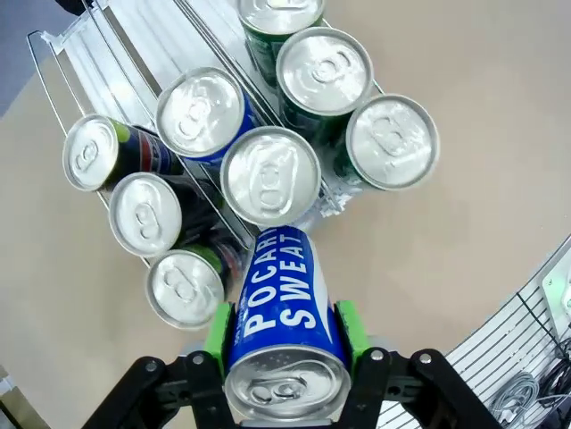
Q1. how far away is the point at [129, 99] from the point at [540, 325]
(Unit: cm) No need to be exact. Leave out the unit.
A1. 76

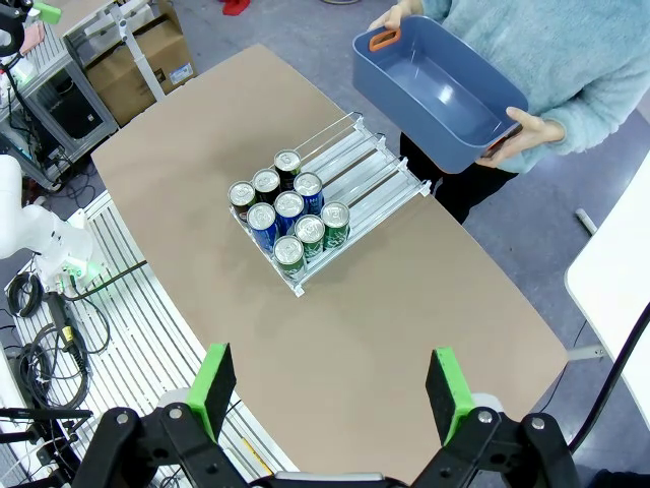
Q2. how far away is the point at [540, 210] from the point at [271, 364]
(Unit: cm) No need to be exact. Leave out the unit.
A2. 177

